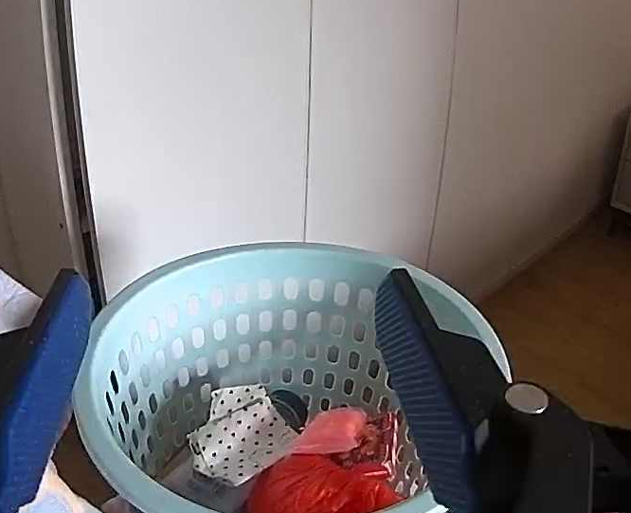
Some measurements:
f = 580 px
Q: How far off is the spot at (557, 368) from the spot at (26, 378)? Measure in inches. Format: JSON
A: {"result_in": 57.4}
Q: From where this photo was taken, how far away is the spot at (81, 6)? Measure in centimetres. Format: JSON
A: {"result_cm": 52.5}
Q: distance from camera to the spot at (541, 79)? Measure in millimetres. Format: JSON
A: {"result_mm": 1301}
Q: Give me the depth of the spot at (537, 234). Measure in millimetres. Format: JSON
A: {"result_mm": 1667}
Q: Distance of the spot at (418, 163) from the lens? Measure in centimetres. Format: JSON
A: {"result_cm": 109.0}
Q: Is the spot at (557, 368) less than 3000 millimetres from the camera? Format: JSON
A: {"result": true}
